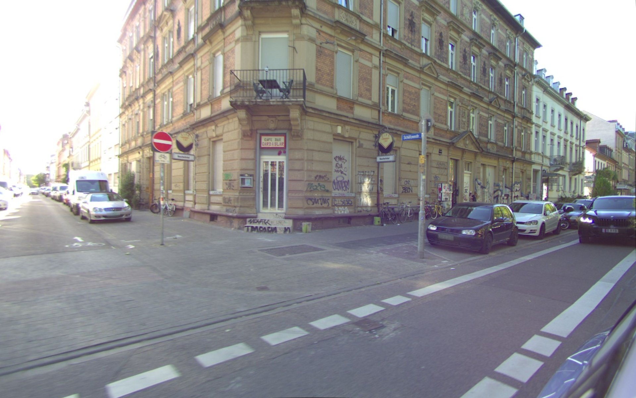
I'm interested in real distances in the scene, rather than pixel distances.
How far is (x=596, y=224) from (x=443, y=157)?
9479 millimetres

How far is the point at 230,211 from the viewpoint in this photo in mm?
13521

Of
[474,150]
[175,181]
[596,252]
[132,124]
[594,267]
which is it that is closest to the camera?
[594,267]

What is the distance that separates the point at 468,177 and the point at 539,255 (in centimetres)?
1512

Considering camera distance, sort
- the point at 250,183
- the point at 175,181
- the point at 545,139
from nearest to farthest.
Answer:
1. the point at 250,183
2. the point at 175,181
3. the point at 545,139

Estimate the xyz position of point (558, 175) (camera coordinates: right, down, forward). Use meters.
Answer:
(27.78, -2.15, 37.24)

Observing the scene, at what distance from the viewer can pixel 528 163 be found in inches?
1178

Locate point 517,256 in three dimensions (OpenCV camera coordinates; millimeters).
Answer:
(5468, 1567, 8814)

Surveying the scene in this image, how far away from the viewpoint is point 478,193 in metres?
21.9

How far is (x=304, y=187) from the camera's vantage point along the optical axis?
12.8m

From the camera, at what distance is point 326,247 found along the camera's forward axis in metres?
9.23

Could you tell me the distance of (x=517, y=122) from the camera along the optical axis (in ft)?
91.5

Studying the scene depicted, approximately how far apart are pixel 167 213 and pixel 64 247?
1182 centimetres

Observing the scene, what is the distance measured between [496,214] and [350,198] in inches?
239

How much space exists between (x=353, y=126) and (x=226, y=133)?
5.47 metres

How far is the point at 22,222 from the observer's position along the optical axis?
47.7 feet

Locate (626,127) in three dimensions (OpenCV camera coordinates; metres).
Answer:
(68.41, -14.28, 71.86)

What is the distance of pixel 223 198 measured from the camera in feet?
45.9

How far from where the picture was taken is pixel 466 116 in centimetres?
2182

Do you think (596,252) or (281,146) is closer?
(596,252)

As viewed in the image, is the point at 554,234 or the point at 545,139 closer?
the point at 554,234

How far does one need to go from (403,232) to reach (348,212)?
8.98ft

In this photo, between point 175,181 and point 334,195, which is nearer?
point 334,195
